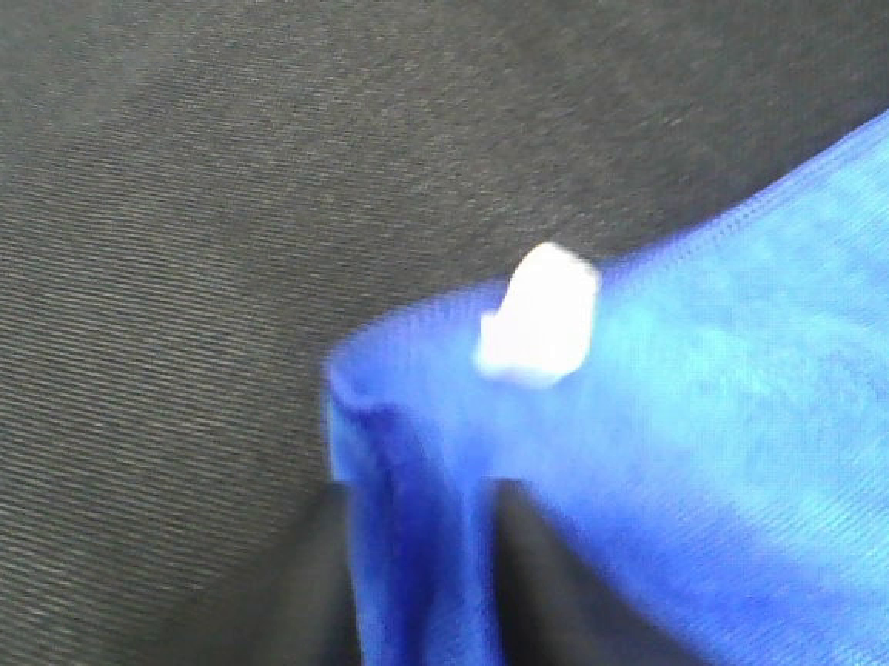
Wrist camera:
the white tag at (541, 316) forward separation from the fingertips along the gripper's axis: 6 cm.
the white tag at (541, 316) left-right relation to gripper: Right.
